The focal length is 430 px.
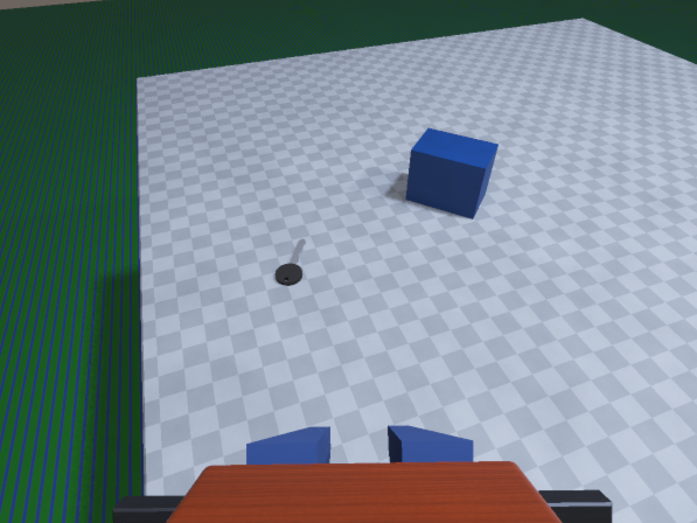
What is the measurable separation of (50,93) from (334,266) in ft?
8.698

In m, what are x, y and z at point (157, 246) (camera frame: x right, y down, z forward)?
(-0.181, -0.014, 0.407)

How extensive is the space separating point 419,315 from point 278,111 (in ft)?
1.286

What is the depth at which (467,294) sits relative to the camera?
362mm

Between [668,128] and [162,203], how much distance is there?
2.079 feet

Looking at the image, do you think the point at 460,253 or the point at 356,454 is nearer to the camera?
the point at 356,454

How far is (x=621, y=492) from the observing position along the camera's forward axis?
254 millimetres

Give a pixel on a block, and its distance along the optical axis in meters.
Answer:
(450, 172), 0.409 meters

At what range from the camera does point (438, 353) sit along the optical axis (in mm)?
322

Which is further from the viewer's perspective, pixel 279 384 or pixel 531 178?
pixel 531 178

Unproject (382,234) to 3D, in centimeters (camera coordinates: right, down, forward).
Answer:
(3.3, -2.7, 41.7)

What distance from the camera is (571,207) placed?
44.4 cm

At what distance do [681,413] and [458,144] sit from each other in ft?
0.917

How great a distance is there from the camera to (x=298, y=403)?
295 millimetres

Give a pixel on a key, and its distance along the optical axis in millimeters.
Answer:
(291, 270), 379 millimeters

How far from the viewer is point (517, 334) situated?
33.3 centimetres

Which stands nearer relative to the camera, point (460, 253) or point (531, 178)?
point (460, 253)

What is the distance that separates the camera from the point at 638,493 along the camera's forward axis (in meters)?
0.253

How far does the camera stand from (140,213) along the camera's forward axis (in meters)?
0.443
